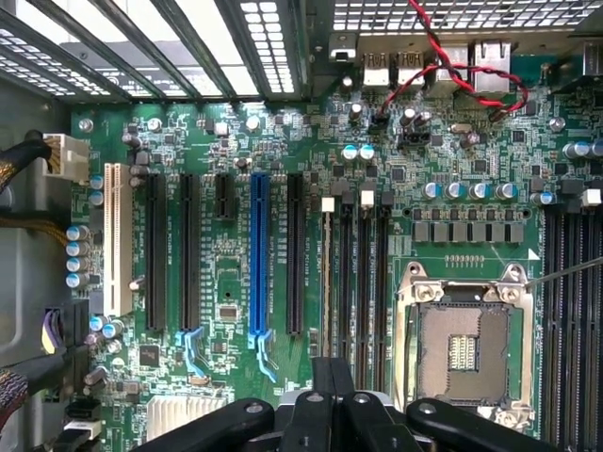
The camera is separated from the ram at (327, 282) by 21 cm.
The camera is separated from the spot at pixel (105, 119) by 22 cm.
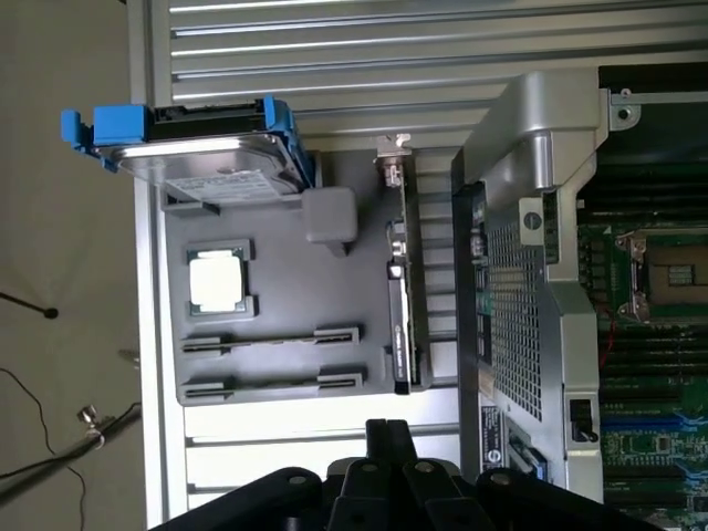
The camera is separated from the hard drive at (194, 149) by 23 cm.
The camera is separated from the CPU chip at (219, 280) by 36 cm.
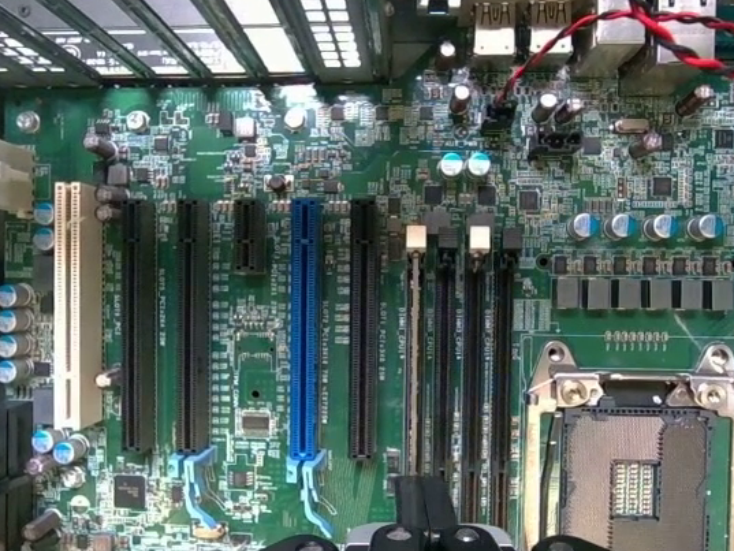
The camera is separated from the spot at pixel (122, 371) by 19 cm.
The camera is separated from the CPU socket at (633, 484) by 18 cm.
